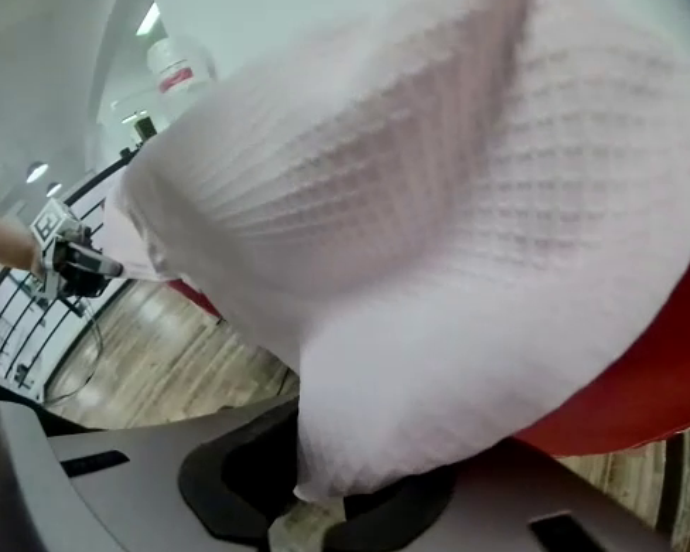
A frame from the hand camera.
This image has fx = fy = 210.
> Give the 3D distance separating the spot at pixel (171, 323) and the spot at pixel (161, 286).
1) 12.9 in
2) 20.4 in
2) 20.4 in
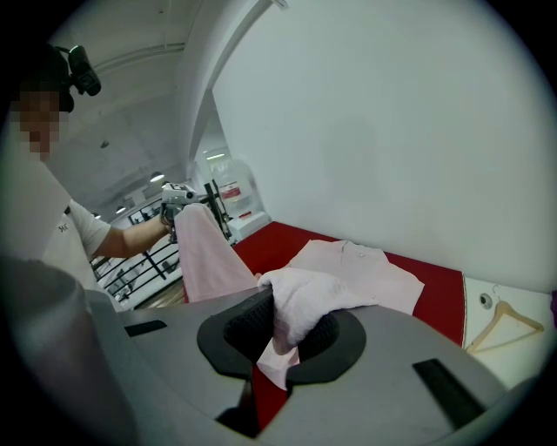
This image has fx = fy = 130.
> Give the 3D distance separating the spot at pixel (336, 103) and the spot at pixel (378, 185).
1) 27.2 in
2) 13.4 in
2) 13.4 in
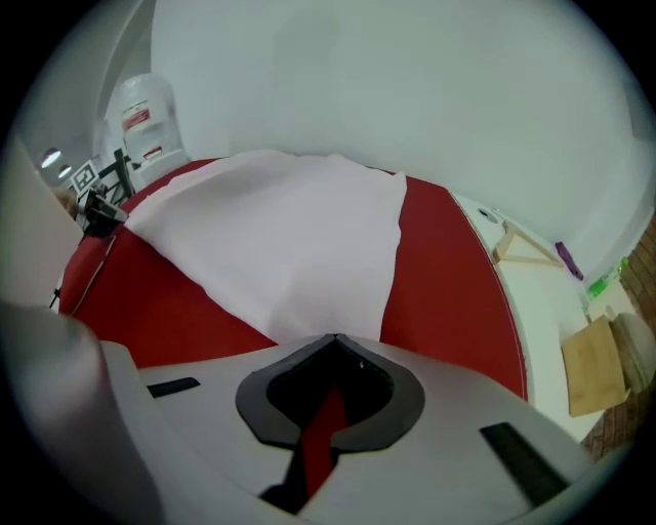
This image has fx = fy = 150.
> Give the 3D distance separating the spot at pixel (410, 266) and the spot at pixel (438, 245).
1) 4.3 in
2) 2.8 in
2) 2.8 in
